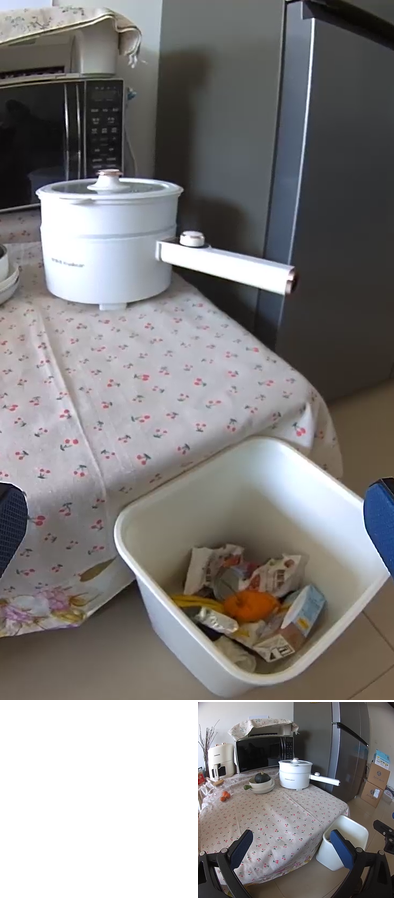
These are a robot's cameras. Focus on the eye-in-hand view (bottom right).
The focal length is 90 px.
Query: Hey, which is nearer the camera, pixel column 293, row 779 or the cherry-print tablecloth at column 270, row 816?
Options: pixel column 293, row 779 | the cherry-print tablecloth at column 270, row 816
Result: the cherry-print tablecloth at column 270, row 816
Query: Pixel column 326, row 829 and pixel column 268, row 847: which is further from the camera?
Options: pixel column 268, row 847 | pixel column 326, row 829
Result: pixel column 326, row 829
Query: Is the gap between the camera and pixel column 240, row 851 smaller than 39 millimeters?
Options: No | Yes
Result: No
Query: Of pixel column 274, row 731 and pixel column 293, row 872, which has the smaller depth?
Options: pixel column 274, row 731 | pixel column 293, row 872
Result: pixel column 293, row 872
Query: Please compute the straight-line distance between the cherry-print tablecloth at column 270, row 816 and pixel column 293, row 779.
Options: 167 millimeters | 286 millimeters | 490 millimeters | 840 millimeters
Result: 286 millimeters
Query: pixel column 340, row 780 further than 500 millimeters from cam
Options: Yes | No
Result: Yes
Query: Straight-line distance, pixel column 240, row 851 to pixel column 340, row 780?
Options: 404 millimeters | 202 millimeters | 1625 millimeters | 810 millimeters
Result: 810 millimeters
